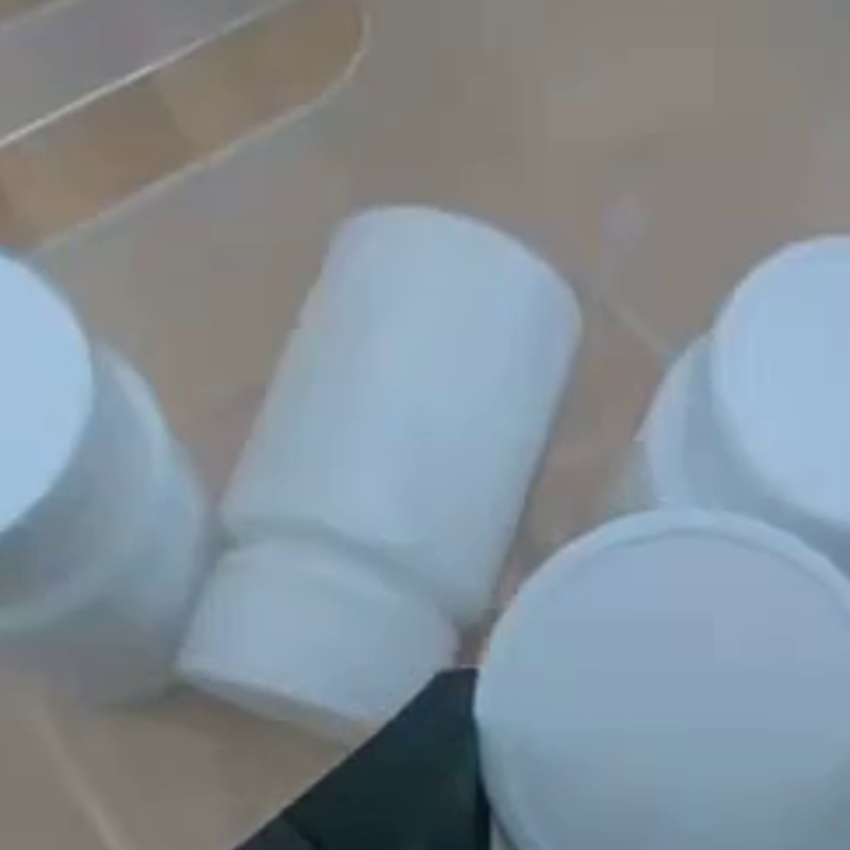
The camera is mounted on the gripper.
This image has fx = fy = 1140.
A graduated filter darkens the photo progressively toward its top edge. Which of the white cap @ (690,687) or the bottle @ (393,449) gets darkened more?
the bottle
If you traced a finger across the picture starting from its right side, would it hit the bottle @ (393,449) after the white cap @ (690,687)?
yes
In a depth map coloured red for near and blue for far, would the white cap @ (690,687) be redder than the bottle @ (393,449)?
yes
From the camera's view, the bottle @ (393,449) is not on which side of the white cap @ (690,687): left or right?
right
